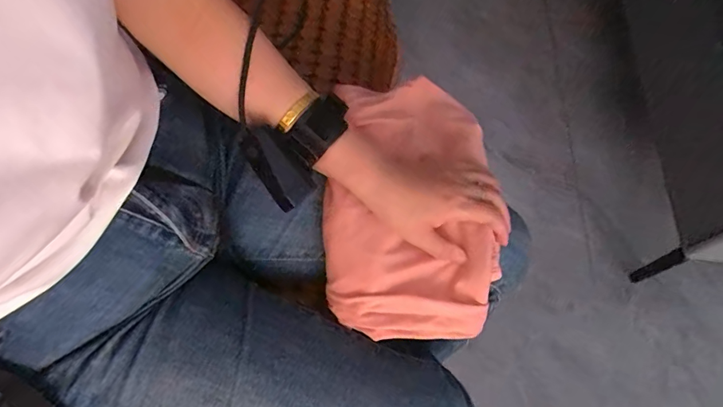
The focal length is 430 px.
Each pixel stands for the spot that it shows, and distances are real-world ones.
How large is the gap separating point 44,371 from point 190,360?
4.06 inches

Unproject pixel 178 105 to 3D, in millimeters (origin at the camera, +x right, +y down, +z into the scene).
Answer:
(-162, -87, 385)

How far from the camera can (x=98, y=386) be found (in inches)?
13.08

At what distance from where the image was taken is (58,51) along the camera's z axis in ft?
0.656

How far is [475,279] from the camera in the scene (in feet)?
1.305

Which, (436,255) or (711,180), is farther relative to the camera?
(711,180)

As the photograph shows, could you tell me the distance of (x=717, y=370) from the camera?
29.16 inches

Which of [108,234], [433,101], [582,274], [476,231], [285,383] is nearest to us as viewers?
[108,234]

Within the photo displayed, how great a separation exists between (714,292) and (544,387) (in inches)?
14.08

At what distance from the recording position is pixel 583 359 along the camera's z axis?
30.83 inches

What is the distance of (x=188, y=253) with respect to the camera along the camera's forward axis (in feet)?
1.227

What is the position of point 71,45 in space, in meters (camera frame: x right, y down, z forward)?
(-0.135, -0.074, 0.203)

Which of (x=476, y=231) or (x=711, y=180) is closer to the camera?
(x=476, y=231)

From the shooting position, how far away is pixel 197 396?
341mm

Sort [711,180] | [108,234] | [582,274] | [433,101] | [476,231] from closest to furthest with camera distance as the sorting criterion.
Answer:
[108,234] < [476,231] < [433,101] < [711,180] < [582,274]

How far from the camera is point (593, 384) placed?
2.507 feet

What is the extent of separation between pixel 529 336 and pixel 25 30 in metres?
0.843

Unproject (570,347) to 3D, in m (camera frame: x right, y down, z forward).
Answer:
(0.382, 0.263, 0.793)

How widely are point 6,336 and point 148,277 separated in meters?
0.097

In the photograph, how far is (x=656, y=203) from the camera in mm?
800

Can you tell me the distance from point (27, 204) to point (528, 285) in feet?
2.642

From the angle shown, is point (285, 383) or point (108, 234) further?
point (285, 383)

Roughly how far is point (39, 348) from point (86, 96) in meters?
0.216
